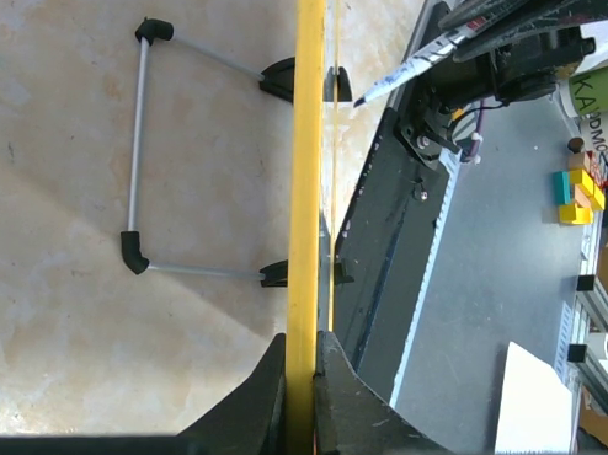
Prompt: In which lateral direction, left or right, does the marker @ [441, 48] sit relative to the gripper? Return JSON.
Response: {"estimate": "right"}

